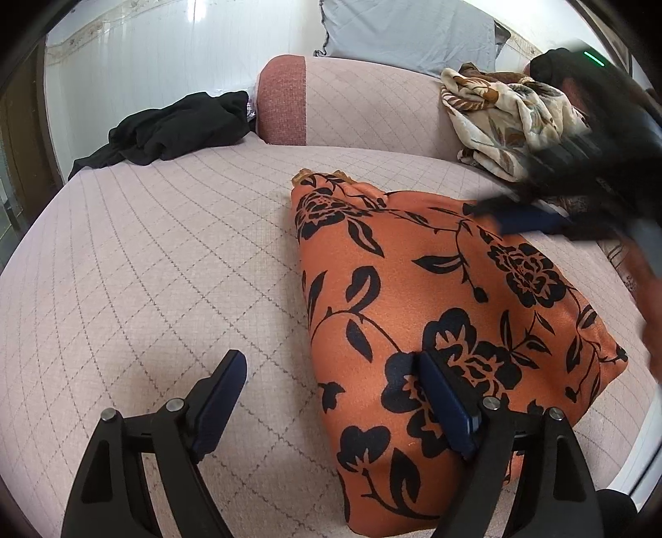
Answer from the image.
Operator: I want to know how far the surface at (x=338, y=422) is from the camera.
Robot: About 9.0 centimeters.
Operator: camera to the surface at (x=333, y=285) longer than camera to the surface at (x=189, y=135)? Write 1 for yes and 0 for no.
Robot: 0
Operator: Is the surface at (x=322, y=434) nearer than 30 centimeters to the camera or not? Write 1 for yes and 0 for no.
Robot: 1
